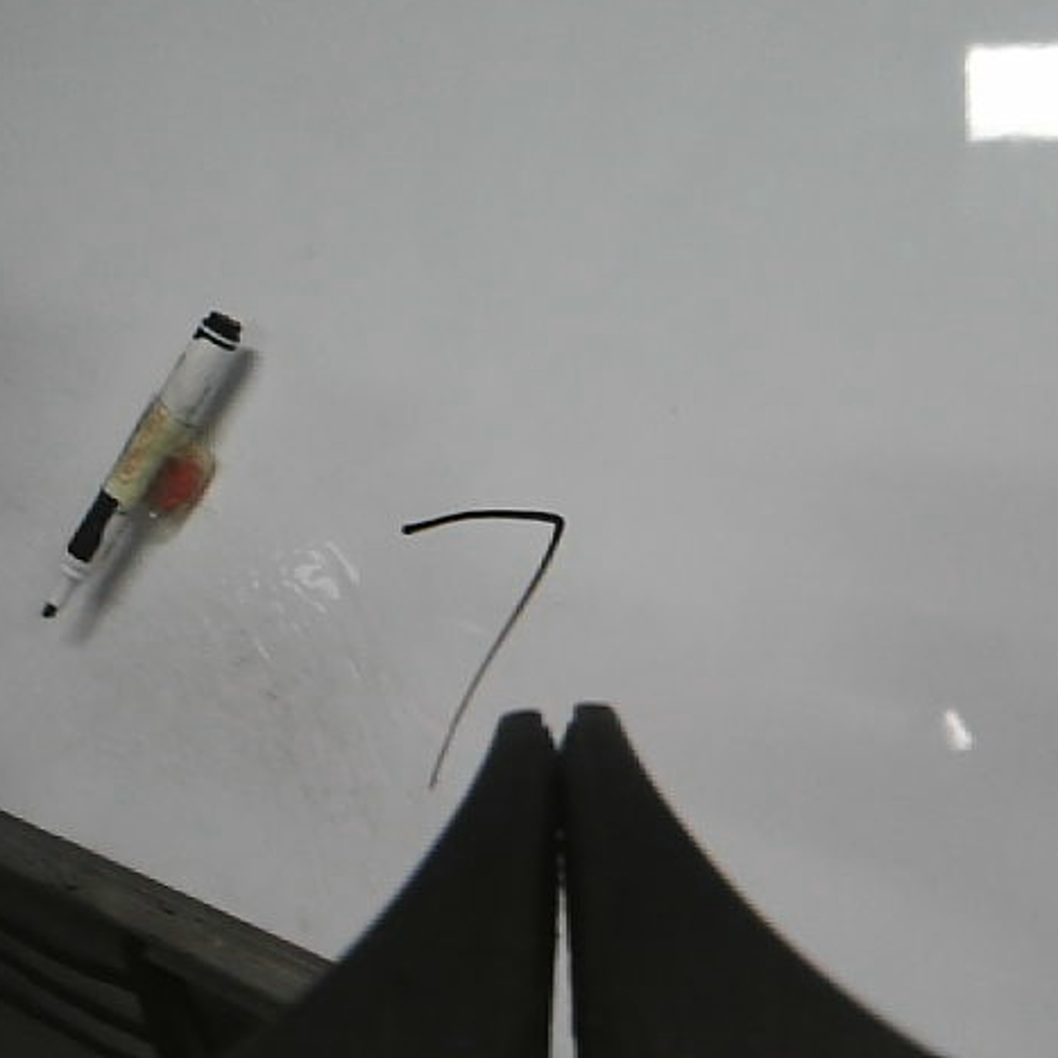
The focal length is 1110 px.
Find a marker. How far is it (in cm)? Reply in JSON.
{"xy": [173, 413], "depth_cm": 43.1}
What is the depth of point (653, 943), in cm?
7.2
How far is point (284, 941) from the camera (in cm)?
39.2
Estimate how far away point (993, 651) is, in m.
0.306
